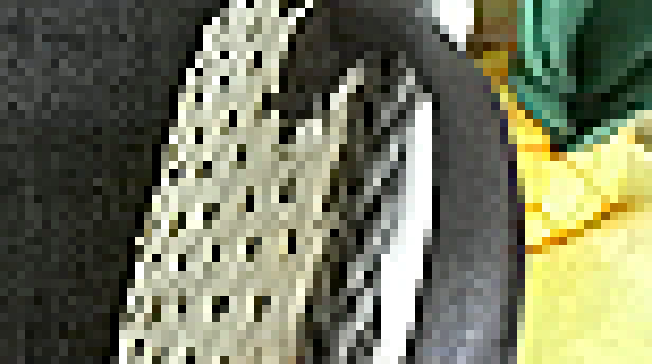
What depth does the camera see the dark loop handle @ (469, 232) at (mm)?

Close to 102 mm.

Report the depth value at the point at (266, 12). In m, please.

Its depth is about 0.245 m.

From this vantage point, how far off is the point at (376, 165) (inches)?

Close to 6.0 in.

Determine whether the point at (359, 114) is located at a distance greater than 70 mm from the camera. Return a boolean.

True

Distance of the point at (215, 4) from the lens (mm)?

Roughly 337 mm from the viewpoint.

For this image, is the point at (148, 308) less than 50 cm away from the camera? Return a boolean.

True

